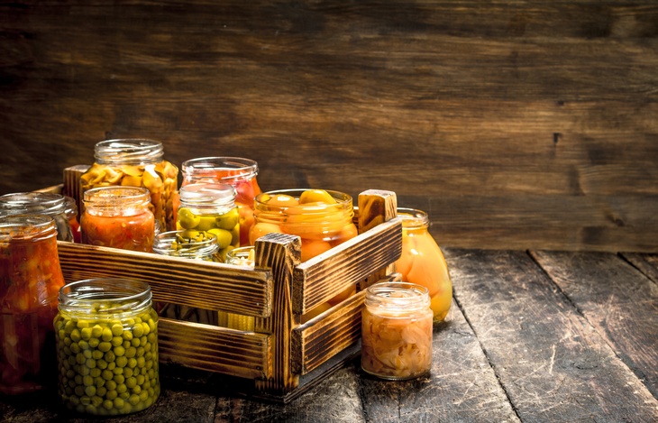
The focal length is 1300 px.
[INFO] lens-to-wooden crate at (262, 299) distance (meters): 1.35
